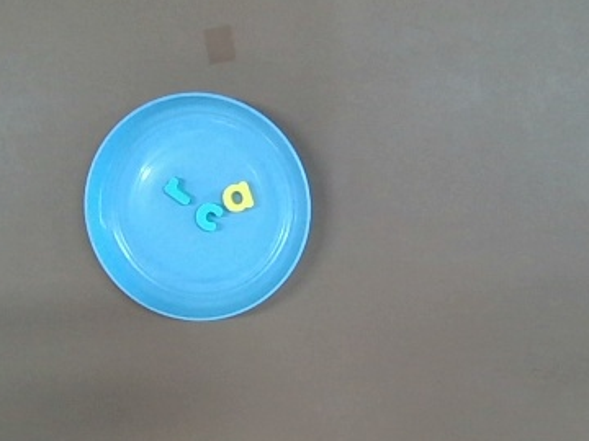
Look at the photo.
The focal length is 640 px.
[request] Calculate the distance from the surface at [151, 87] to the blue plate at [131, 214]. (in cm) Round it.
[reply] 11 centimetres
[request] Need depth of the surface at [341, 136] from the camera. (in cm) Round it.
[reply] 57 centimetres
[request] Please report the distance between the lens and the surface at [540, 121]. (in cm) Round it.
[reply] 57 centimetres
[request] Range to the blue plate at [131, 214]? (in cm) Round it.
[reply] 57 centimetres
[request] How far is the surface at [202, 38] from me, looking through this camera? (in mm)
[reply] 566 millimetres
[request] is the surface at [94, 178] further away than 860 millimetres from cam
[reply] no
